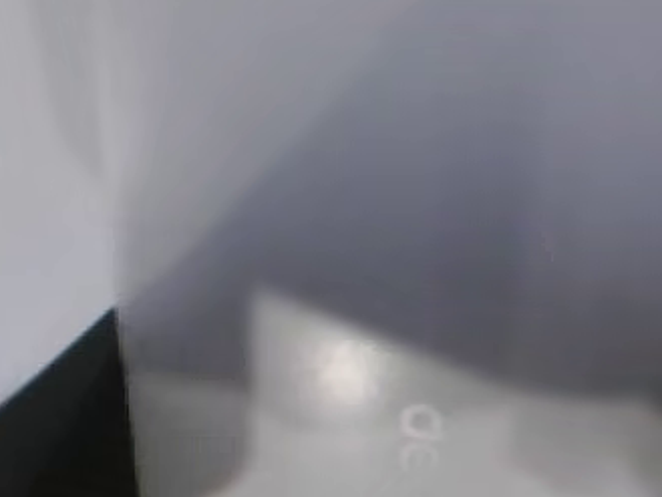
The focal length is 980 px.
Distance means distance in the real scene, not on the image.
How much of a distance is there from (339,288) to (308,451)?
0.063ft

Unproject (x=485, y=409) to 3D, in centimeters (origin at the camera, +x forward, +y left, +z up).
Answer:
(9.9, -1.5, -1.6)

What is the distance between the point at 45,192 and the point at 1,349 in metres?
0.041

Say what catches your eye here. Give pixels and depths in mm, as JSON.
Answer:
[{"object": "eraser", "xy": [445, 137], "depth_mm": 87}]

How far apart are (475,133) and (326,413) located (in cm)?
3.3

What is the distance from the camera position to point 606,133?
0.281 feet

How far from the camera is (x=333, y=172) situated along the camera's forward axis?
0.089 meters

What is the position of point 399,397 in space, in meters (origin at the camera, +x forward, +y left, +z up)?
(0.099, -0.007, -0.015)

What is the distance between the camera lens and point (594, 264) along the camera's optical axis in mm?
91

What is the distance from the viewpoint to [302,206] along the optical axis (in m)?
0.091

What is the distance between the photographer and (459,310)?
9.4 cm

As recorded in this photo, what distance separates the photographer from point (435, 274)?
0.093 metres

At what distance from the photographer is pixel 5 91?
209mm

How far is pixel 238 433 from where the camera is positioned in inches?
4.06

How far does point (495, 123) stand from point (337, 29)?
0.016 metres
